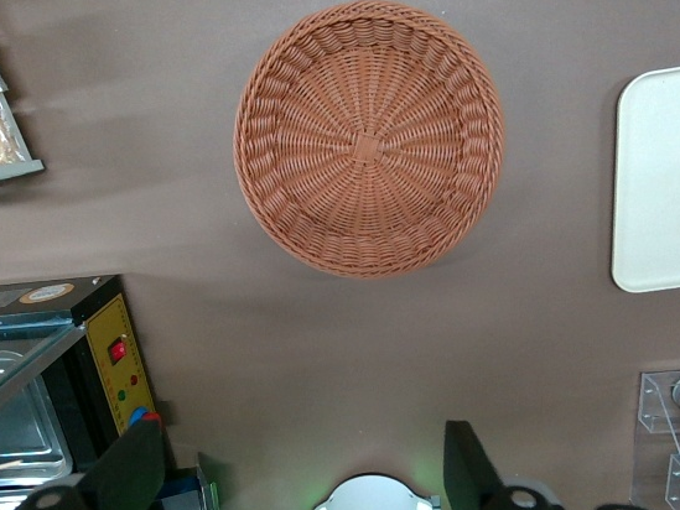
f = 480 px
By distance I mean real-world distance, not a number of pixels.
how far between point (63, 136) and point (169, 90)
Answer in a sentence.
A straight line from point (63, 136) to point (169, 90) would be 0.148 meters long.
How far from the camera would you say point (383, 343) is? Answer in a sentence.
Point (383, 343) appears at a camera distance of 0.662 meters.
How far is point (562, 114) from where the picture was taken? Answer in a sentence.
From the viewpoint of this photo, point (562, 114) is 0.560 meters away.
Which object has the greater depth, point (658, 156) or point (654, 488)? Answer in a sentence.
Of point (658, 156) and point (654, 488), the one sitting further away is point (654, 488).
I need the actual distance from point (383, 343) to point (660, 227), not the on-screen one. Answer in a sentence.
The distance of point (383, 343) from point (660, 227) is about 0.380 meters.
Measure the straight-line distance from point (562, 114) to point (654, 488). Answer in a sentence.
Point (654, 488) lies at a distance from point (562, 114) of about 0.586 meters.
How far back from the lens is point (169, 90)? Answer in a sentence.
The scene depth at point (169, 90) is 0.574 meters.
